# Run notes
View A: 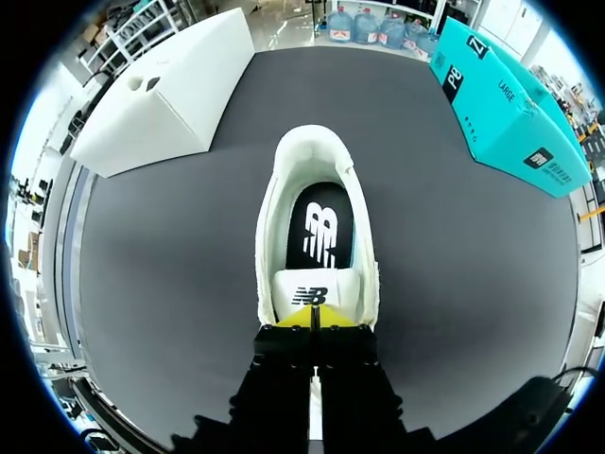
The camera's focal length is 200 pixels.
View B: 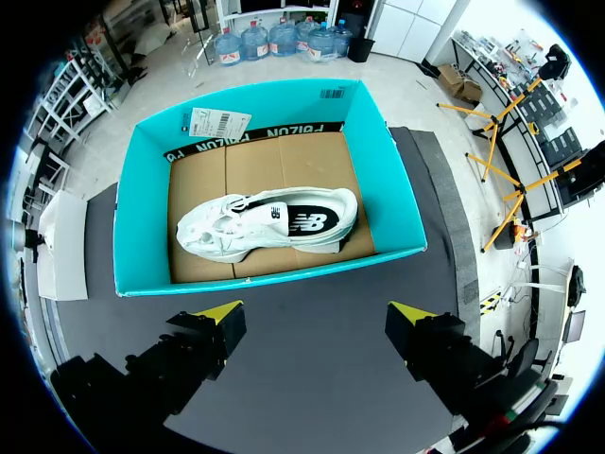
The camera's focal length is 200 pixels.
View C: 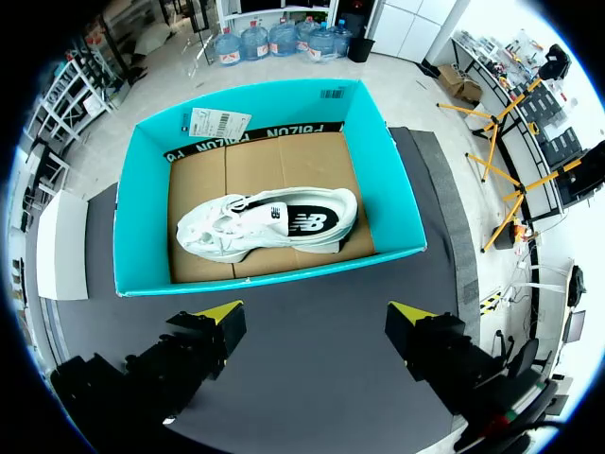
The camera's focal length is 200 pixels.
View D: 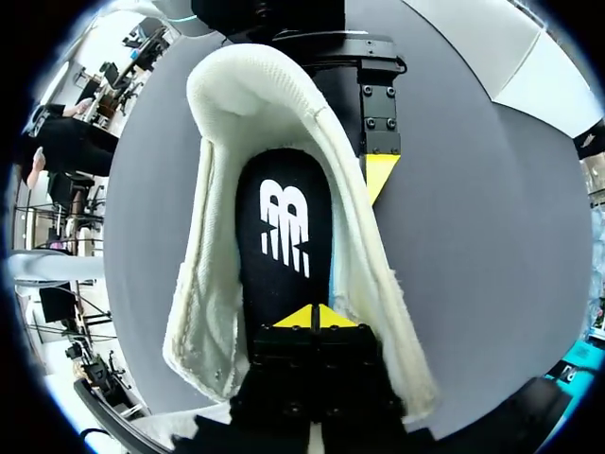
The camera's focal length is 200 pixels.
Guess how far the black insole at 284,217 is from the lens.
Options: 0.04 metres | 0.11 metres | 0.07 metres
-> 0.11 metres
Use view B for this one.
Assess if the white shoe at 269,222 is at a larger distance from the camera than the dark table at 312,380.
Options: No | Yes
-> No
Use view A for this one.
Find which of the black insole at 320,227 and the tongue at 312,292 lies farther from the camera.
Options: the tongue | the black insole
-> the black insole
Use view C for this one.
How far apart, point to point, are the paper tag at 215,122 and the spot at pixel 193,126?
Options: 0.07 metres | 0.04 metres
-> 0.04 metres
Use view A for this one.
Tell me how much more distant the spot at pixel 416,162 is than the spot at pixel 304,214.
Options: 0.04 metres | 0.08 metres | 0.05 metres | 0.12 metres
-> 0.05 metres
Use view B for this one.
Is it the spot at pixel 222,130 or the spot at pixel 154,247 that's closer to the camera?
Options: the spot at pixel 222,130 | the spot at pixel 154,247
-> the spot at pixel 154,247
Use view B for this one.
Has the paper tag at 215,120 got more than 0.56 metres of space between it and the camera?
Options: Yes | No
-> No
